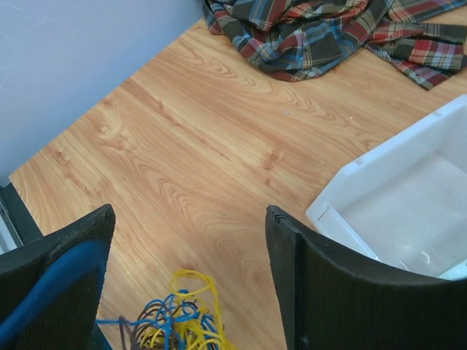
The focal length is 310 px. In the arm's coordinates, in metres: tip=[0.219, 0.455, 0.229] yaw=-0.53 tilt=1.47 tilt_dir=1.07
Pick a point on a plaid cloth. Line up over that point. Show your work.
Plaid cloth: at (295, 36)
Going straight down, the gripper lands at: (250, 306)
Error right in the image: about 0.101 m
Error up in the image: about 0.356 m
Image right, in the arm's axes = (cos(yaw), sin(yaw)) = (cos(-0.53), sin(-0.53)) = (0.863, -0.506)
Image up, in the arm's axes = (-sin(yaw), cos(yaw)) = (0.506, 0.863)
Move = error right * image right + error up * image up = 0.101 * (0.863, -0.506) + 0.356 * (0.506, 0.863) = (0.267, 0.256) m
Target = tip + move = (0.219, 0.455) + (0.267, 0.256) = (0.486, 0.711) m
Distance to move = sqrt(0.267^2 + 0.256^2) = 0.370 m
Lined up before moving (within 0.02 m)? 0.370 >= 0.02, so no
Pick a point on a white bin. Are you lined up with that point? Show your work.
White bin: at (415, 204)
Going straight down, the gripper lands at: (250, 306)
Error right in the image: about 0.182 m
Error up in the image: about 0.091 m
Image right, in the arm's axes = (cos(yaw), sin(yaw)) = (cos(-0.53), sin(-0.53)) = (0.863, -0.506)
Image up, in the arm's axes = (-sin(yaw), cos(yaw)) = (0.506, 0.863)
Move = error right * image right + error up * image up = 0.182 * (0.863, -0.506) + 0.091 * (0.506, 0.863) = (0.203, -0.014) m
Target = tip + move = (0.219, 0.455) + (0.203, -0.014) = (0.422, 0.441) m
Distance to move = sqrt(0.203^2 + (-0.014)^2) = 0.203 m
Lined up (within 0.02 m)? 0.203 >= 0.02, so no
